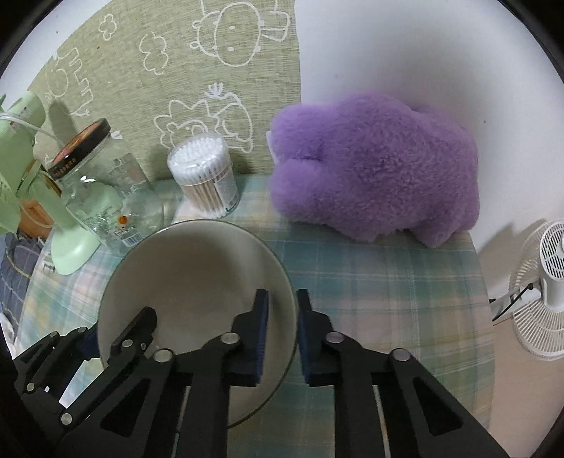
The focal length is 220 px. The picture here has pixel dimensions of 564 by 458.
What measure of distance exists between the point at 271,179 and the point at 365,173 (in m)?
0.08

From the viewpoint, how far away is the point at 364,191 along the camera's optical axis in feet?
0.50

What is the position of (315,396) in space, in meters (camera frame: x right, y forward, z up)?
(0.025, 0.126, -0.112)

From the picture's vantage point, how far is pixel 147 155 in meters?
0.25

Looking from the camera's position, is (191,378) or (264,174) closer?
(191,378)

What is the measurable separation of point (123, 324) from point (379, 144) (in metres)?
0.22

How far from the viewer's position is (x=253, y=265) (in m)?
0.14

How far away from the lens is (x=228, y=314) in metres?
0.15

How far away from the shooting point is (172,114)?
0.648 ft

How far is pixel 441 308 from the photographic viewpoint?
0.485ft

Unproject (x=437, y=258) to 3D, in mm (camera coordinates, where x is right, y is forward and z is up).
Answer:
(156, 174, -17)

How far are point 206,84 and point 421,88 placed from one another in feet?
0.71

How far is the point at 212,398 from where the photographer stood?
4.7 centimetres

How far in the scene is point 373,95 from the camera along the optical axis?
141mm

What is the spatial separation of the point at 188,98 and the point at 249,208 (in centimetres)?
14.3

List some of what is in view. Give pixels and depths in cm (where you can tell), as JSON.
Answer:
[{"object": "white fan", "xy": [539, 289]}, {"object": "purple plush toy", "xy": [374, 169], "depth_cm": 14.4}]

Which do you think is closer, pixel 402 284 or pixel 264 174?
pixel 402 284

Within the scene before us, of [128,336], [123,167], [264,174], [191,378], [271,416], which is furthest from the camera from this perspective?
[264,174]
